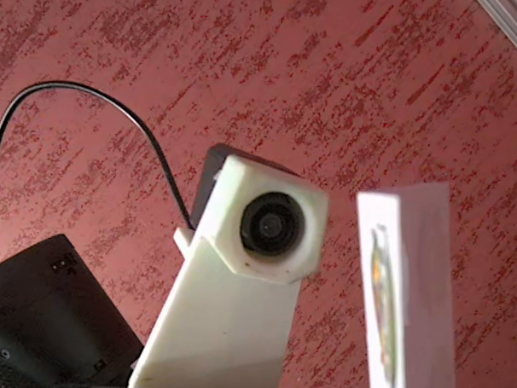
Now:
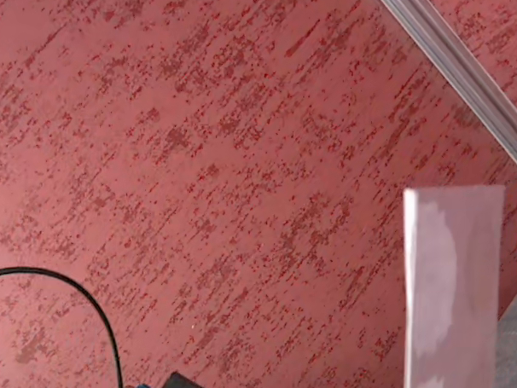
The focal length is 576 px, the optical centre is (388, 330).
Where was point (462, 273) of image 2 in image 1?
moved
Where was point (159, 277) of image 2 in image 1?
hidden
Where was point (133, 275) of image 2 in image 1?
hidden
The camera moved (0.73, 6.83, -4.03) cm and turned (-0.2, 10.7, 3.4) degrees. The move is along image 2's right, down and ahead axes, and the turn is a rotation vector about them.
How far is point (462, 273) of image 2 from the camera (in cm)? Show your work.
In image 1: it moved, so can't triangulate
Depth by eye ≈ 8.6 cm
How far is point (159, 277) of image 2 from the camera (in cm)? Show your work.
In image 1: hidden, so can't triangulate
Depth by eye ≈ 70.4 cm
